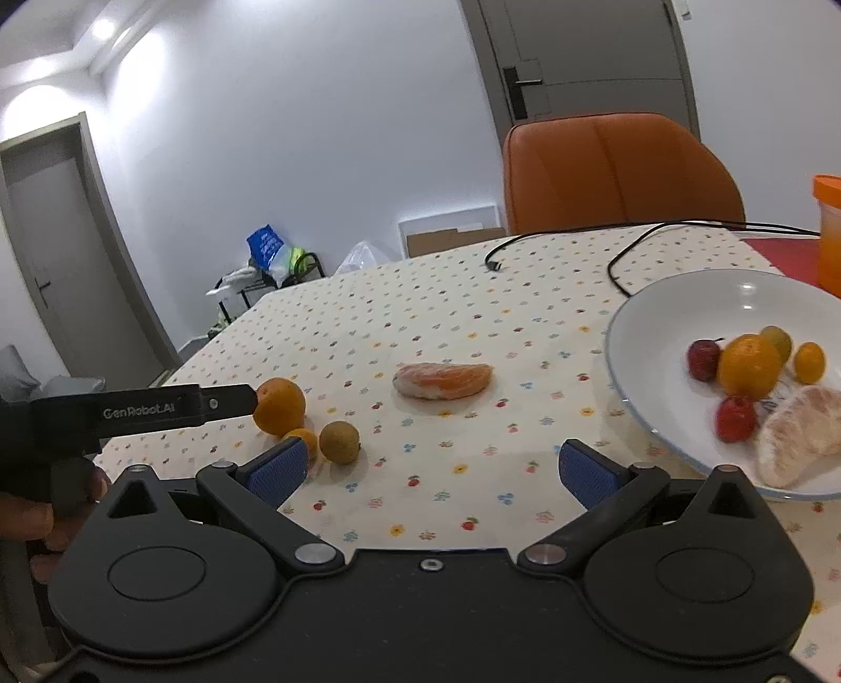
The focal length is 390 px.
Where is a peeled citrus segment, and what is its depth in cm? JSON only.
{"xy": [419, 380], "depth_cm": 25.8}
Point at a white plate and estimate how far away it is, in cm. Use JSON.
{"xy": [655, 326], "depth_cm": 22.5}
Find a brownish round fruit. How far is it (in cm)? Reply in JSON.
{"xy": [340, 437], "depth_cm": 22.4}
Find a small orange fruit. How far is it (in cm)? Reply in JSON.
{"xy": [281, 404], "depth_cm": 25.5}
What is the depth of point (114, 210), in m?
1.885
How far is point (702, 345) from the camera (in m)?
0.194
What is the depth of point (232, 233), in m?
1.970
